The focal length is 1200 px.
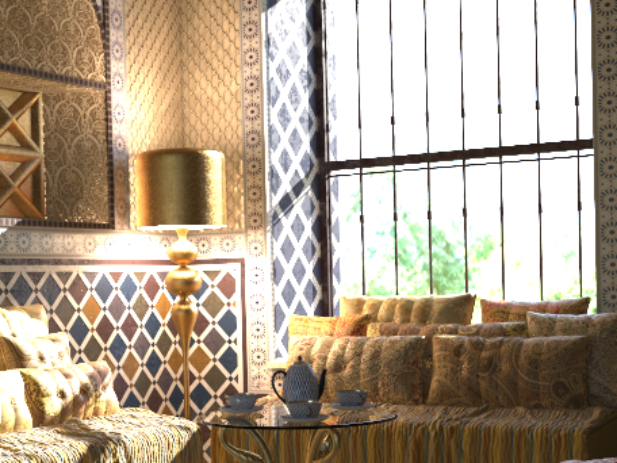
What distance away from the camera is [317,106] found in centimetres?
1126

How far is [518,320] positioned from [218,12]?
12.7ft

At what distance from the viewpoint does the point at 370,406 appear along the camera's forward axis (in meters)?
6.70

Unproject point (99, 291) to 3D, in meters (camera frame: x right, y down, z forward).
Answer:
(-1.70, 0.49, 9.67)

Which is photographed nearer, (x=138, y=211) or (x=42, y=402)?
(x=42, y=402)

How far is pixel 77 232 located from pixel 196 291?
110cm

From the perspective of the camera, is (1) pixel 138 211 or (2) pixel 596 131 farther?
(1) pixel 138 211

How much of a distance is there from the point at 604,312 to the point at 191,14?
4503 mm

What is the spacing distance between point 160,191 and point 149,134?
996mm

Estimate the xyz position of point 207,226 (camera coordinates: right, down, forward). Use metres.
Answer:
(-0.86, -0.04, 10.19)

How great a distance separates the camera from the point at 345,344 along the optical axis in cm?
919

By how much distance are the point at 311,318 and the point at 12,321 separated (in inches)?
99.3

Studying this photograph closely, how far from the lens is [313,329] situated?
960 cm

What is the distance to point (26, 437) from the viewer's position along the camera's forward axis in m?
7.44

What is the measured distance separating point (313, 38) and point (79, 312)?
3559 millimetres

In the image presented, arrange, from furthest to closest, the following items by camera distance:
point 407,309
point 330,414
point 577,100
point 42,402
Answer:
point 577,100 → point 407,309 → point 42,402 → point 330,414

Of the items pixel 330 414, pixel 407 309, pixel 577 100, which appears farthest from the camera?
pixel 577 100

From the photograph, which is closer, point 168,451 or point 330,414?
point 330,414

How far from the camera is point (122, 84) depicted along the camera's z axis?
1007 centimetres

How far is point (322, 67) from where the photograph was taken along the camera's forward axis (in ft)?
36.9

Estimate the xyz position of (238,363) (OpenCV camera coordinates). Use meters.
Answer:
(-0.61, 1.16, 10.48)

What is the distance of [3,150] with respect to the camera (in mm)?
9114

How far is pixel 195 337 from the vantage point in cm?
1071
